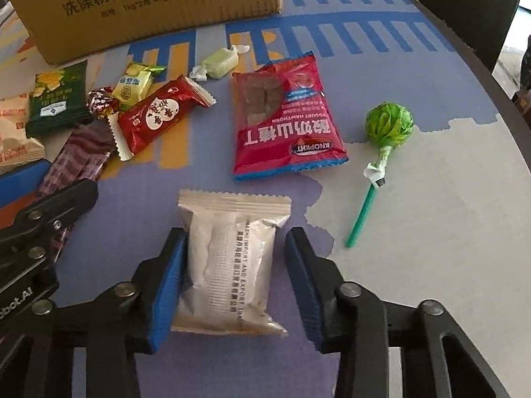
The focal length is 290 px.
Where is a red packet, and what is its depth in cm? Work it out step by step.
Position in the image: (283, 116)
Edge pixels: (236, 131), (328, 107)
Size in the image = sqrt((328 - 236)**2 + (131 - 107)**2) = 95 px
True size ~ 5.0 cm
Depth = focal length * true size / size in the image = 290 * 5.0 / 95 = 15.3 cm
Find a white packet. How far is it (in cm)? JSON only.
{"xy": [231, 228], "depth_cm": 10.8}
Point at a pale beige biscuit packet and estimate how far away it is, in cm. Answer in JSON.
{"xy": [4, 146], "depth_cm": 15.8}
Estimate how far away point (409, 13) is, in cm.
21.3
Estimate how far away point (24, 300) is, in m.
0.070
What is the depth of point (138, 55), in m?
0.221
